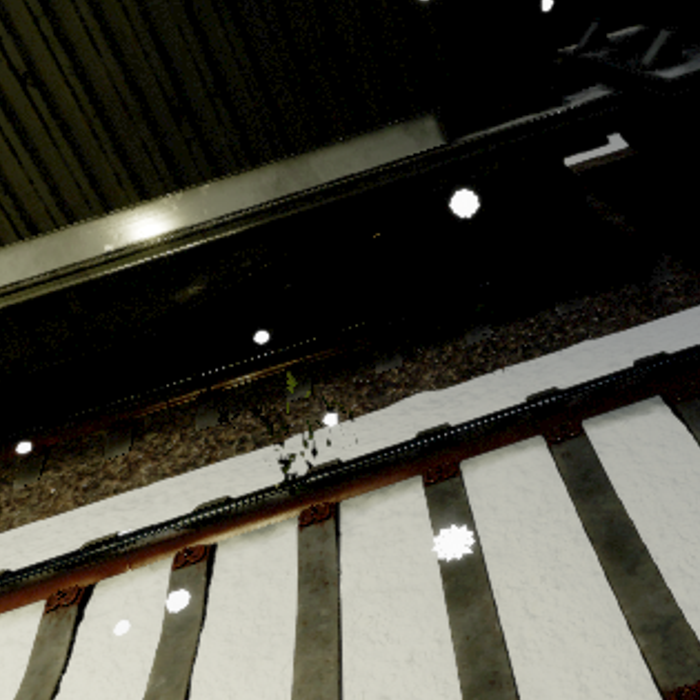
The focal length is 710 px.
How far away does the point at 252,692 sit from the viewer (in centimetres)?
345

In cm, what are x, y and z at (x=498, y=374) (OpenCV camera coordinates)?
(116, 19, 527)

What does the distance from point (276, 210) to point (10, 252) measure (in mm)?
1962

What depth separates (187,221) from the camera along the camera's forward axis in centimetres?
545

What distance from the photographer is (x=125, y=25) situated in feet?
16.6

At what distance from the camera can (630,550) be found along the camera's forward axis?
3220mm

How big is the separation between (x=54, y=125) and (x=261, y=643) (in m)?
3.76

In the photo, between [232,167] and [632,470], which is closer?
[632,470]

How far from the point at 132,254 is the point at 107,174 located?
0.60 metres

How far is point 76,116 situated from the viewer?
533 cm

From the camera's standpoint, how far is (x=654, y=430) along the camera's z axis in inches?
152

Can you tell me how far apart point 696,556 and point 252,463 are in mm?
3279

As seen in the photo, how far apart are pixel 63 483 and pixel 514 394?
12.1ft

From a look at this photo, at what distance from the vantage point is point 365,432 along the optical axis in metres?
5.14

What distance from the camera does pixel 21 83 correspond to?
17.1ft

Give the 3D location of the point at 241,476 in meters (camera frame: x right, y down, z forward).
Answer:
(-0.71, 0.90, 5.27)

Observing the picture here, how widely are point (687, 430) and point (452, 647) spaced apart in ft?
5.81

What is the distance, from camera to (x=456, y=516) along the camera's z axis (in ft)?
12.7

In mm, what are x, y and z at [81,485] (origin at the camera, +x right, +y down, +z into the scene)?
(-2023, 1060, 6030)
